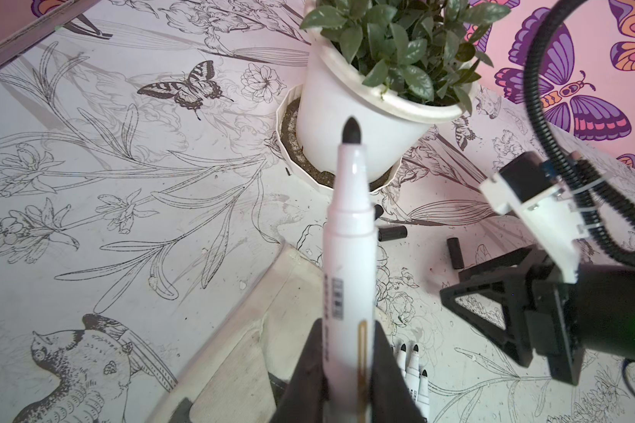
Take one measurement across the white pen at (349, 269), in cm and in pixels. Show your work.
Real size ~ 1.2 cm
Opposite edges: (323, 269), (375, 270)
Size in the image = sqrt((375 - 323)**2 + (270 - 269)**2) = 52 px
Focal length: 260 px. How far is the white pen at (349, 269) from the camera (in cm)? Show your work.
Distance from the camera = focal length * real size / size in the image = 260 * 1.2 / 52 = 6.0 cm
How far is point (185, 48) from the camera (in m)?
0.32
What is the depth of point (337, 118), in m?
0.23
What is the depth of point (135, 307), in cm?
19.6
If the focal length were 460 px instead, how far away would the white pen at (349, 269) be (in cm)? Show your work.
Distance from the camera = focal length * real size / size in the image = 460 * 1.2 / 52 = 10.6 cm
